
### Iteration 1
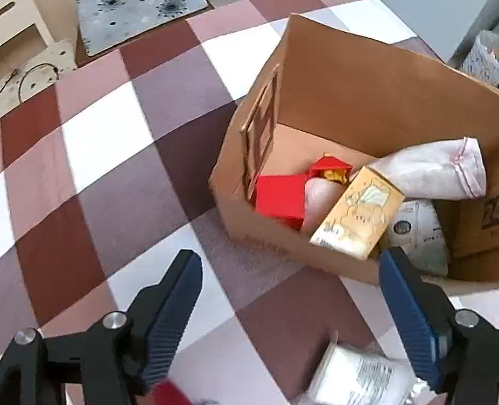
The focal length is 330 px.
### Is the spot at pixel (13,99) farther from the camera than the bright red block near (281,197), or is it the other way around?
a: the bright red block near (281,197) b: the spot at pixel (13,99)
b

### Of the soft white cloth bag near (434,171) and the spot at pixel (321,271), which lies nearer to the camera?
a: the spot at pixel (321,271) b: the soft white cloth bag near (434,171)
b

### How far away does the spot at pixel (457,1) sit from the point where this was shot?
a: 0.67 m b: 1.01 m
b

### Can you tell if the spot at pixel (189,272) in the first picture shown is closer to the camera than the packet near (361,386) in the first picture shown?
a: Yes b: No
a

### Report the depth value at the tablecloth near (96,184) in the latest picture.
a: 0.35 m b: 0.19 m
a


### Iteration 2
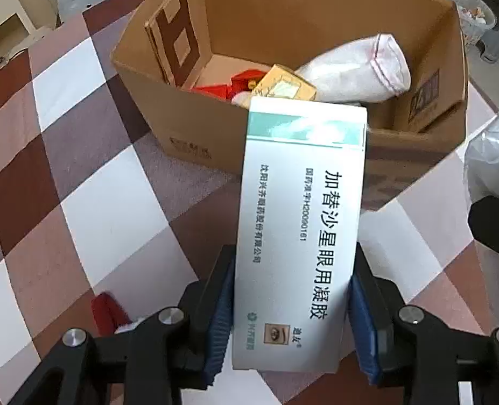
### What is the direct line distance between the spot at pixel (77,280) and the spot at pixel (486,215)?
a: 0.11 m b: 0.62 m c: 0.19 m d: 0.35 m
d

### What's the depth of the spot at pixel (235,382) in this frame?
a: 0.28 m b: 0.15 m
a

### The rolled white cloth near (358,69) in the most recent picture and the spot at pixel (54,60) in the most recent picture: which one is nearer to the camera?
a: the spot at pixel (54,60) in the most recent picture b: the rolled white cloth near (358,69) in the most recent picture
b

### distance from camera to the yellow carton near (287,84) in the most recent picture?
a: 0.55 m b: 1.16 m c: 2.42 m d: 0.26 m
d

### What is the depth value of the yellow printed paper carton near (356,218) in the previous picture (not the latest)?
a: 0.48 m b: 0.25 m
b

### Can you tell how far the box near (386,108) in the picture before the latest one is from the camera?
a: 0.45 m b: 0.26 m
b

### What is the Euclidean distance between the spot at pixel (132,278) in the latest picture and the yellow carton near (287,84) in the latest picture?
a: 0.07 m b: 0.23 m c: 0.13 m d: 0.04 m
b

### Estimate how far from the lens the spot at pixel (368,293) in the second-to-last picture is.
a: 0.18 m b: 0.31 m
b

